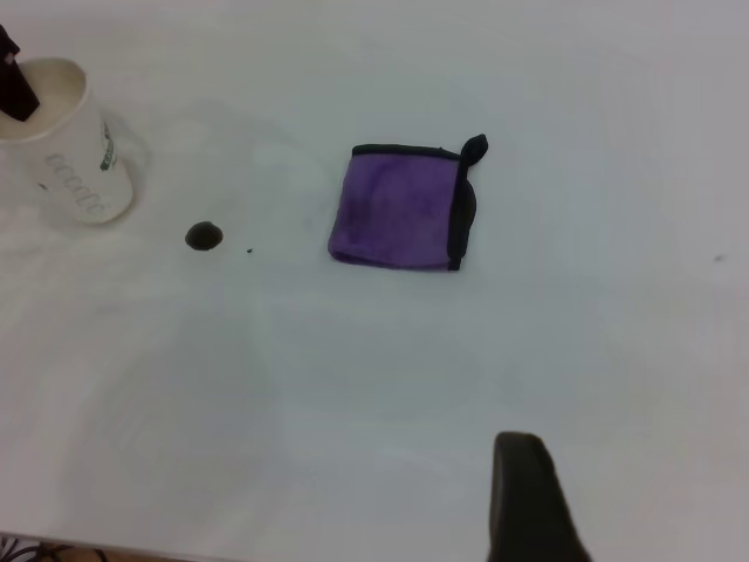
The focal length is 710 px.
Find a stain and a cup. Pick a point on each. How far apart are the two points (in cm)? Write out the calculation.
Stain: pixel (204, 234), depth ≈ 60.5 cm
Cup: pixel (70, 163), depth ≈ 53.8 cm
Gap across the image ≈ 9.7 cm
Depth gap = 60.5 - 53.8 = 6.7 cm
Total distance = √(gap across the image² + depth gap²) = √(9.7² + 6.7²) = 11.8 cm
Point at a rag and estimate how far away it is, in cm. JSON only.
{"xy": [398, 207], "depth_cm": 59.5}
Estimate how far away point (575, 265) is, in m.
0.561
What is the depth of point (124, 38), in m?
0.752
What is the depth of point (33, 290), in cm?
58.9
